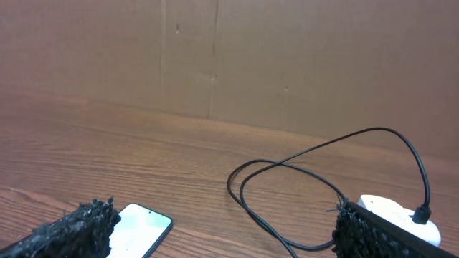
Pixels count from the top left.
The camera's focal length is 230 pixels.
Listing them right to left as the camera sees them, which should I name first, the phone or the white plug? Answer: The white plug
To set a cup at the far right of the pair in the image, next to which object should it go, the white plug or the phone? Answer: The white plug
